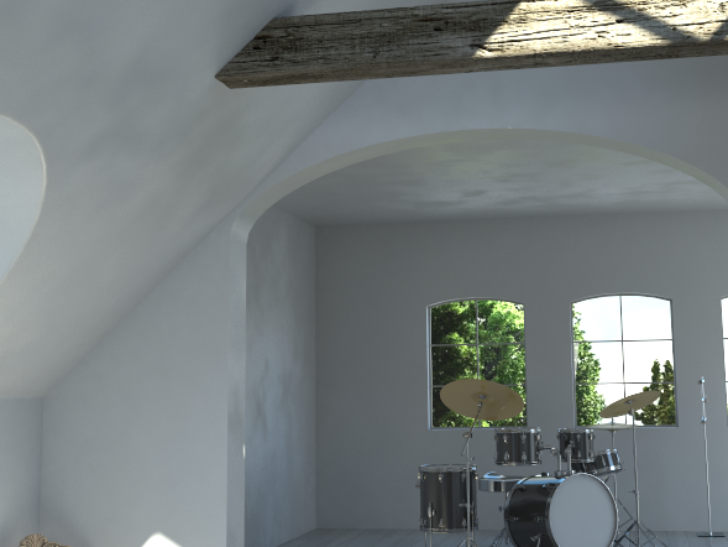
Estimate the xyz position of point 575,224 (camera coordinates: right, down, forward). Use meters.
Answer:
(2.03, -0.47, 10.44)

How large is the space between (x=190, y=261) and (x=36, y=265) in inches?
47.0

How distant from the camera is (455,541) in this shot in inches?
379

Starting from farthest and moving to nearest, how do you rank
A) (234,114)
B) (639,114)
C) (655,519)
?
(655,519) > (639,114) > (234,114)

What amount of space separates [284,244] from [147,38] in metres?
6.15

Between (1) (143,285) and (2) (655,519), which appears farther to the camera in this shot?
(2) (655,519)

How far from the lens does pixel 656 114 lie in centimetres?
528

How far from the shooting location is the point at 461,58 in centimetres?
425

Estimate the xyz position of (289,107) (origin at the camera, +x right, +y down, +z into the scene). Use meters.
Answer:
(-0.35, -0.80, 5.24)

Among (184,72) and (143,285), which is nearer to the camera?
(184,72)

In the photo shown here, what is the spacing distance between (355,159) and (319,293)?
5.25 meters

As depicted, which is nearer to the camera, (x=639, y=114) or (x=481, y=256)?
(x=639, y=114)

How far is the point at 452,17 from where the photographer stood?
4.27m

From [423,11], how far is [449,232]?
648 centimetres

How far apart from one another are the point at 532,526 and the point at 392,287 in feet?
11.2

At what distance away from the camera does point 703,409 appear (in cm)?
973

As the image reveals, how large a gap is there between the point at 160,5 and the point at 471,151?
158 inches

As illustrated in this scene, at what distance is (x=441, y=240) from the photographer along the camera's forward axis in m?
10.7

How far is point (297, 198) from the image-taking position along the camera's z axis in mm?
9399

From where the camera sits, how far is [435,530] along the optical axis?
8151mm

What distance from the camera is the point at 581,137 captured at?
5462mm

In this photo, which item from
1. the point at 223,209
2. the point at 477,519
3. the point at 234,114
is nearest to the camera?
the point at 234,114

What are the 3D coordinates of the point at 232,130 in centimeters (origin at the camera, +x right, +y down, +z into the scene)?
(-60, -65, 500)
